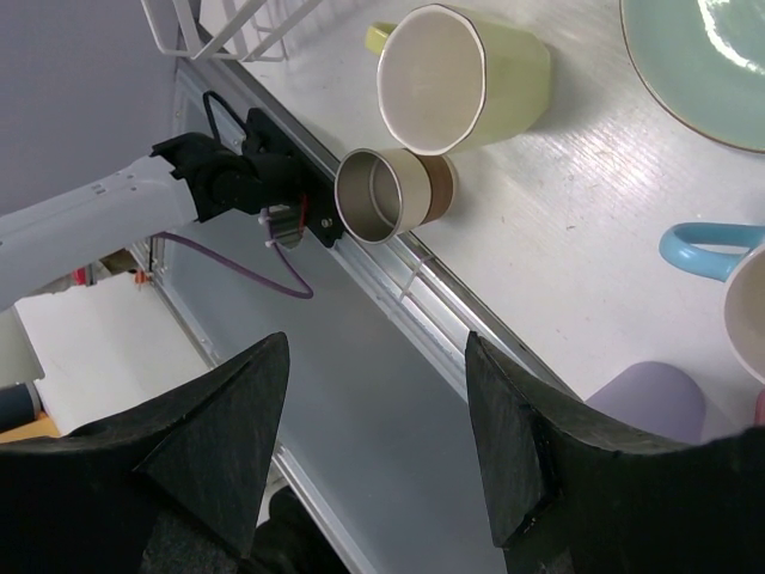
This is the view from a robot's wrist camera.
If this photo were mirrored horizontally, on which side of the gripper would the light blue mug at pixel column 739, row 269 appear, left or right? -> left
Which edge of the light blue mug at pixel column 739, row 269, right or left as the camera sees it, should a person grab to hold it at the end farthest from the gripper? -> right
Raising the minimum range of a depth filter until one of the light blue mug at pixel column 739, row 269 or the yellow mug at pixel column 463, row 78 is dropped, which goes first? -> the light blue mug
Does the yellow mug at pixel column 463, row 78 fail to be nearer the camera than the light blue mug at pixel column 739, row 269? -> yes
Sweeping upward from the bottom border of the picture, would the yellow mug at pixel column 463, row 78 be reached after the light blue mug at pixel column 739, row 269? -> yes
